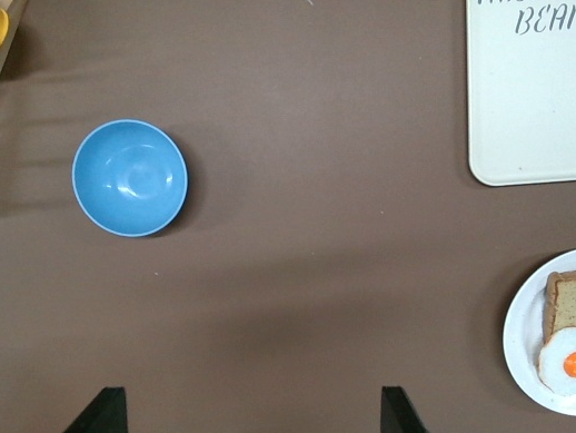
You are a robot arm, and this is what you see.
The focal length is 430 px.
the depth at the surface at (45, 115)? Round it. Answer: 21 inches
Give me the range from the camera to the surface at (508, 187). Round it. Answer: 21 inches
Let me know the depth of the surface at (206, 230). Round it. Answer: 22 inches
How far from the camera would you say the surface at (497, 263) is? Round it. Answer: 22 inches
Camera distance of the surface at (385, 125)? Round it. Answer: 21 inches
What's the distance to the surface at (380, 267) from the camera position? Round it. Answer: 22 inches
distance from the surface at (45, 115) to the surface at (380, 267)? Round it. Answer: 18 inches
